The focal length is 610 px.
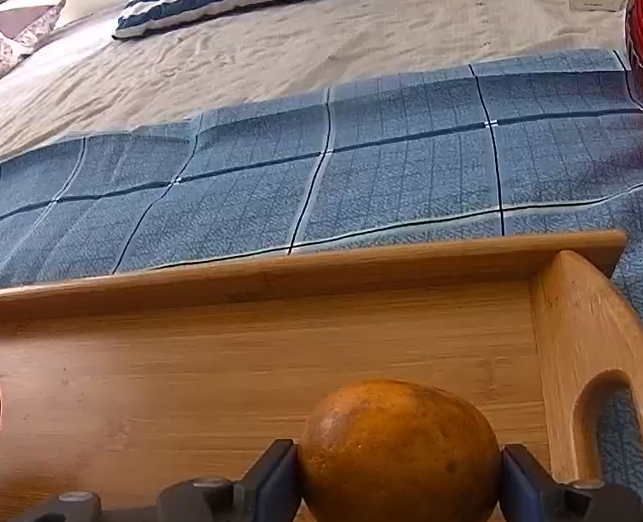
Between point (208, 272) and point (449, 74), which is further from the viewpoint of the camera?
point (449, 74)

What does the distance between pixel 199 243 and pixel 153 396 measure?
11.8 centimetres

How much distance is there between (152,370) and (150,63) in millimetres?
661

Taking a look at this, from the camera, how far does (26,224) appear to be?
43.9 cm

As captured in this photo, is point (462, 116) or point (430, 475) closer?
point (430, 475)

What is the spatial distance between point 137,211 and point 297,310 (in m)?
0.172

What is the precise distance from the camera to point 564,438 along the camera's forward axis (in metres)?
0.179

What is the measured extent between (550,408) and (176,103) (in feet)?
1.724

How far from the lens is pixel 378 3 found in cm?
77.3

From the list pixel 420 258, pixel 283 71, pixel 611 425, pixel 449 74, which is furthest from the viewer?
pixel 283 71

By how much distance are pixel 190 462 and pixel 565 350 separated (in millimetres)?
143

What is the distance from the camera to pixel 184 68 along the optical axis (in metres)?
0.721

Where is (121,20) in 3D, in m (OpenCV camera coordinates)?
(-0.368, -0.432, 1.012)

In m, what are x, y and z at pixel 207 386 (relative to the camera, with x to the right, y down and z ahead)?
(-0.047, 0.051, 0.248)

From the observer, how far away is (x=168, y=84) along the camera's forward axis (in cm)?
68.6

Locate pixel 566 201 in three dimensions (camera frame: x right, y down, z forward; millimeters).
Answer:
(125, -32, 298)

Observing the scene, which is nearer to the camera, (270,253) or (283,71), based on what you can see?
(270,253)

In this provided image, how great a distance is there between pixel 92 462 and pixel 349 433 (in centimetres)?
15.3

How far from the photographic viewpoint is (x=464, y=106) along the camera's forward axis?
41.3cm

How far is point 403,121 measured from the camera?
0.416 metres

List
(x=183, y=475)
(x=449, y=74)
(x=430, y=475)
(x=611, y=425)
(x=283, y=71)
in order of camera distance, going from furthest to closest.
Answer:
(x=283, y=71) > (x=449, y=74) > (x=183, y=475) > (x=611, y=425) > (x=430, y=475)

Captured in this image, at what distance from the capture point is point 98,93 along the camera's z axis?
75.5cm

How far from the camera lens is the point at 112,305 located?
0.992ft
